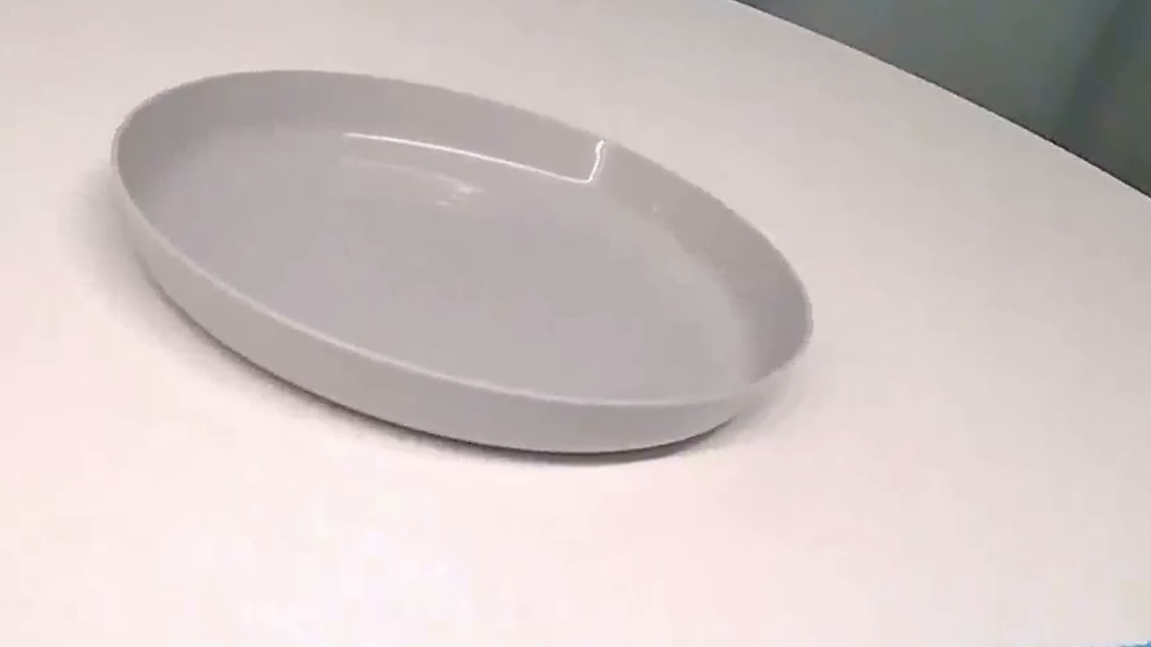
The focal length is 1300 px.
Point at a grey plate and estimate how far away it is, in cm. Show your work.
Pixel: (470, 267)
Edges: (118, 185), (803, 346)
Size in the image = √((803 − 118)² + (346 − 185)²) = 704 px
Actual size ≈ 17.9 cm
Depth = focal length × actual size / size in the image = 1300 × 17.9 / 704 = 33.1 cm
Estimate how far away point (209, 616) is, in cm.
21.9
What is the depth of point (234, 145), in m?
0.373
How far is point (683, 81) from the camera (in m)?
0.581
